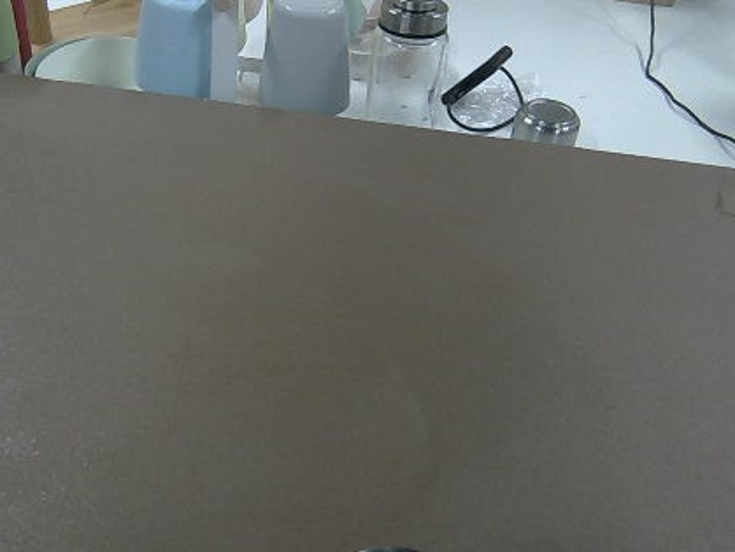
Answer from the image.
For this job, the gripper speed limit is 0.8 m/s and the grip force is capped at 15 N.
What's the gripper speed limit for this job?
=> 0.8 m/s
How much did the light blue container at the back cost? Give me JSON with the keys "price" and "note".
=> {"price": null, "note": "The photo doesn't show what the light blue container cost, so I can't tell."}
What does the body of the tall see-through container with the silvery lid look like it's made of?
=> Clear glass or plastic
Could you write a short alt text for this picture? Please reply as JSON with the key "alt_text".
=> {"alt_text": "A plain brown surface fills most of the view, with containers, a jar and a black cord on a white surface behind it."}
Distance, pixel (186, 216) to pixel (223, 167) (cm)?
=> 5.6
